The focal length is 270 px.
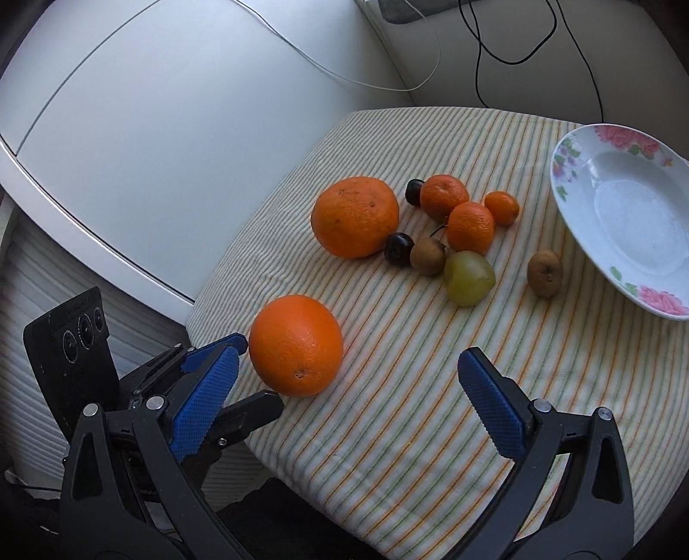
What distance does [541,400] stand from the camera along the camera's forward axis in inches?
2.38

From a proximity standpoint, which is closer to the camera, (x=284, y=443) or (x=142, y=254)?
(x=284, y=443)

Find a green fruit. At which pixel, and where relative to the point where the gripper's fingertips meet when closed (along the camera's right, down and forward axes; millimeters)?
(469,278), offset (77, -33, 27)

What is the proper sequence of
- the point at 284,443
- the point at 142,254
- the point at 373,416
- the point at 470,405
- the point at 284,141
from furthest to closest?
the point at 284,141, the point at 142,254, the point at 284,443, the point at 373,416, the point at 470,405

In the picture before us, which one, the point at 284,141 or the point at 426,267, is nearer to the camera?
the point at 426,267

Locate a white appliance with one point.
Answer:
(128,129)

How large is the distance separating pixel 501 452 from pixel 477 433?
0.247ft

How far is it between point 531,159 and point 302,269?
0.259 meters

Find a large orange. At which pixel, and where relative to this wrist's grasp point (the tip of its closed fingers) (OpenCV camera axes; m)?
(297, 344), offset (-0.031, 0.009, 0.030)

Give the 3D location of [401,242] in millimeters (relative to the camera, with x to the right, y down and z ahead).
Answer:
(44, -23, 205)

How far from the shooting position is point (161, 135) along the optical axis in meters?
0.264

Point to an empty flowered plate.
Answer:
(637, 215)

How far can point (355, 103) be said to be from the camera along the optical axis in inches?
17.39

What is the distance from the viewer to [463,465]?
112 millimetres

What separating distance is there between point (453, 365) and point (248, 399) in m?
0.125

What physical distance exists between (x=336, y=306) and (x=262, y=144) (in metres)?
0.299

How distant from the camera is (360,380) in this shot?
179 mm

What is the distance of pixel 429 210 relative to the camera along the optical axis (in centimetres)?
20.4

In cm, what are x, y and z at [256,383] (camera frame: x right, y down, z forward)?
(-8.5, 10.6, 22.8)

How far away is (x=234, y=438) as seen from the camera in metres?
0.115

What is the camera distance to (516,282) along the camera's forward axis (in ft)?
0.507
